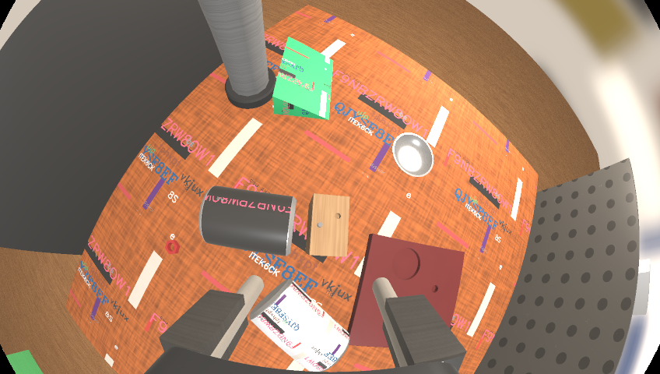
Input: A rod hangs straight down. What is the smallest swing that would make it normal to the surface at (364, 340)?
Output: about 0 degrees
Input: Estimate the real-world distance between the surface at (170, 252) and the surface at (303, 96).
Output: about 311 mm
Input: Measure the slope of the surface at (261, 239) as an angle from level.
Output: about 35 degrees
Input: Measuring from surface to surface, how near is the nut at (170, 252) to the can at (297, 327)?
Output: about 137 mm
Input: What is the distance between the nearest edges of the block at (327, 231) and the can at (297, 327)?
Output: about 37 mm
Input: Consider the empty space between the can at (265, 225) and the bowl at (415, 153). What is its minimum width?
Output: about 166 mm
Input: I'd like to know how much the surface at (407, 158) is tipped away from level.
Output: about 0 degrees
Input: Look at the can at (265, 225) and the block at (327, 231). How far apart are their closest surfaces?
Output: about 18 mm
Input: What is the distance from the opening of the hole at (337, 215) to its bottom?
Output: about 7 mm
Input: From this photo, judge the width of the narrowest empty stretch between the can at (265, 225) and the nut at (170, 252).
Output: about 61 mm
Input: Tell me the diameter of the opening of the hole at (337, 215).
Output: about 7 mm
